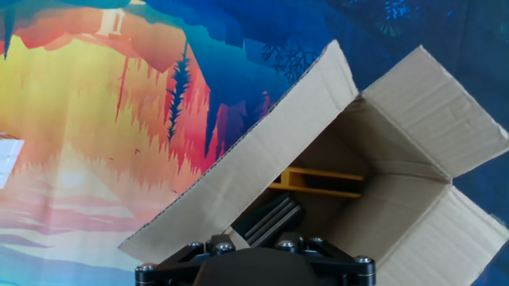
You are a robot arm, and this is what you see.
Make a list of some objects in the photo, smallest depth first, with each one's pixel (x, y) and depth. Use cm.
- open cardboard box: [415, 129], 28.7 cm
- white object: [10, 147], 35.3 cm
- black plastic object: [261, 227], 39.6 cm

